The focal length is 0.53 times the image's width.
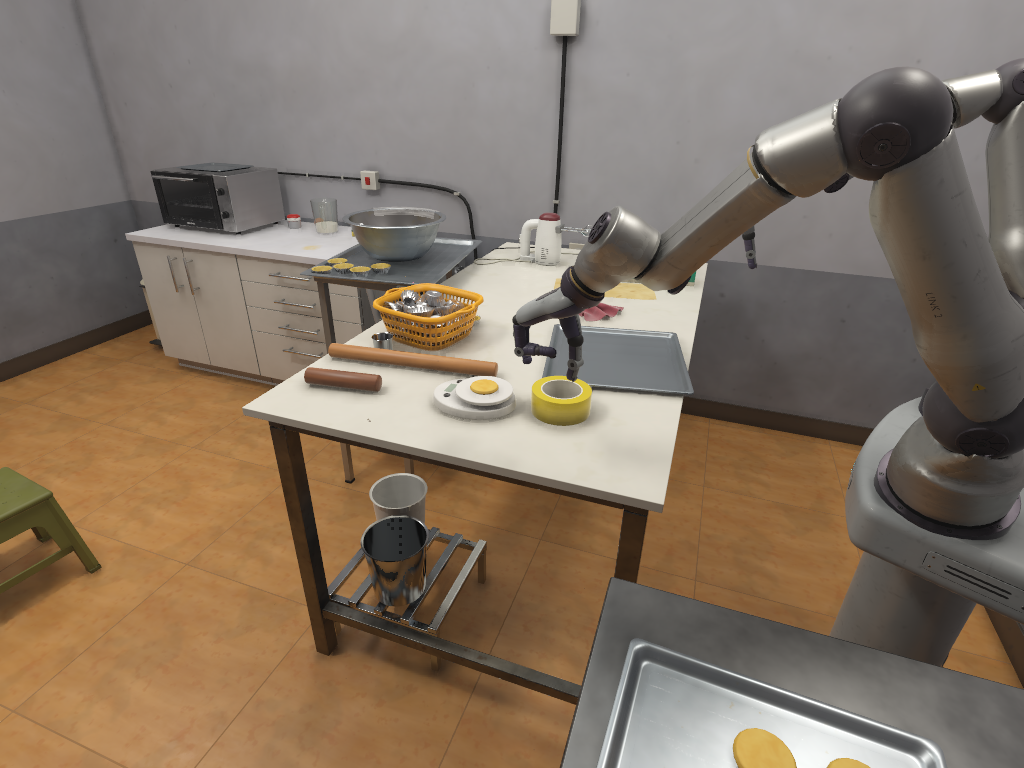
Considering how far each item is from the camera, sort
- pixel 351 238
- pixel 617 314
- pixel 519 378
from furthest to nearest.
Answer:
pixel 351 238 → pixel 617 314 → pixel 519 378

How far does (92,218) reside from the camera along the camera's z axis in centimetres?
302.2

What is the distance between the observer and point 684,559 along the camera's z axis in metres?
1.785

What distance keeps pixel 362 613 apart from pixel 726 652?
3.247ft

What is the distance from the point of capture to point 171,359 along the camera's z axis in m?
3.012

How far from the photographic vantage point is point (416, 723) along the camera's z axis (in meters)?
1.306

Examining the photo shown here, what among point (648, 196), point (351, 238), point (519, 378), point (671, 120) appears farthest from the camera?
point (351, 238)

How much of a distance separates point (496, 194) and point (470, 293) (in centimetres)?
118.1

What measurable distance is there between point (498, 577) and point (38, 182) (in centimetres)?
296.7

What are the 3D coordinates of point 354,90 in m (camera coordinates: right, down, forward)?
(-0.697, -1.298, 2.483)

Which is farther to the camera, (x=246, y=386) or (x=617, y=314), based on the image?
(x=246, y=386)

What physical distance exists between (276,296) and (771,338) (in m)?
2.114

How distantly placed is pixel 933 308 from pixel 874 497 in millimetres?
325

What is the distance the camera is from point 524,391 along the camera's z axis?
118.0 centimetres

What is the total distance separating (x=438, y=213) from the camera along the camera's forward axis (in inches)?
75.75

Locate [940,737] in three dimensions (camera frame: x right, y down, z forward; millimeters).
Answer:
(423, 349, 555)

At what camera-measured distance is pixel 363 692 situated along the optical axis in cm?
137.0

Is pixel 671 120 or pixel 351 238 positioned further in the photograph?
pixel 351 238

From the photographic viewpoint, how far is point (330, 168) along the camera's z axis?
2688mm

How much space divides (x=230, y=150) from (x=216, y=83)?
11.75 inches

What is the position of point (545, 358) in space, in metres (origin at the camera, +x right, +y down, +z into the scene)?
(0.079, -0.060, 1.329)

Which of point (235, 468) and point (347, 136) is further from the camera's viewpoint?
point (347, 136)

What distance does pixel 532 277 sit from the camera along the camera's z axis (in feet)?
6.268
